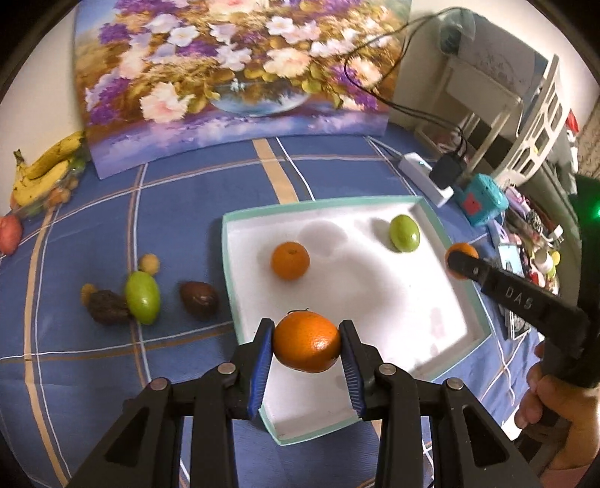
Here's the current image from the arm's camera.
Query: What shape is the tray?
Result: Rectangular with rounded corners
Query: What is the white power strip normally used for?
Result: It is used to plug in and power several electrical devices.
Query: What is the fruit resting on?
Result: Some is on a white tray and some is on a blue striped tablecloth.
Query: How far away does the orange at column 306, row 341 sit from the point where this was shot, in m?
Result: 0.096
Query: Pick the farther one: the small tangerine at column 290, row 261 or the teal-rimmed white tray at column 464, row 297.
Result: teal-rimmed white tray
